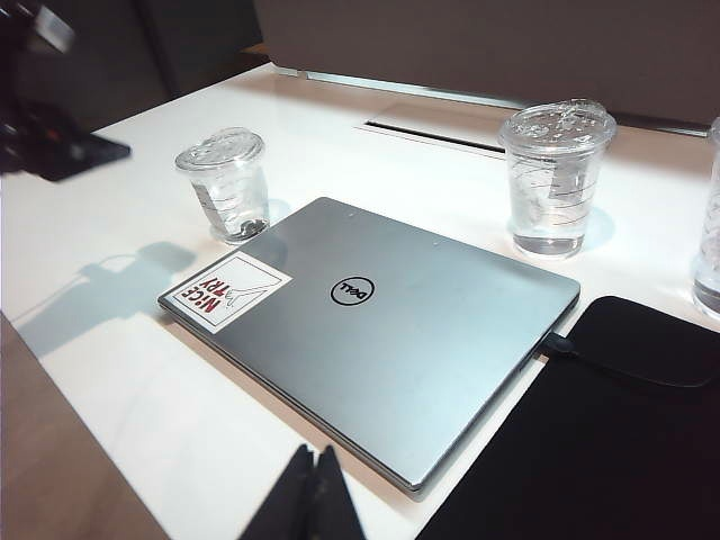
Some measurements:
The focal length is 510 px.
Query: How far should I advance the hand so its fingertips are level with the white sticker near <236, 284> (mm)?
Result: About 353 millimeters.
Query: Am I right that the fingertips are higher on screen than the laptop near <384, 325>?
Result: No.
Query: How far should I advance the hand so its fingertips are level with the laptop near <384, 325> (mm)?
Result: About 273 millimeters.
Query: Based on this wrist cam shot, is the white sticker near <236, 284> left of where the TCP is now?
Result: Yes.
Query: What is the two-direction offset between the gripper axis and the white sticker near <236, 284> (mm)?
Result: 125 millimeters to the left, 192 millimeters down.
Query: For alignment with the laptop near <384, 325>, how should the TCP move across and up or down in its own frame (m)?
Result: 0.018 meters to the right, 0.179 meters down.
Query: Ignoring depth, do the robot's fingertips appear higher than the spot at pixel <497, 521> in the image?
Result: Yes.
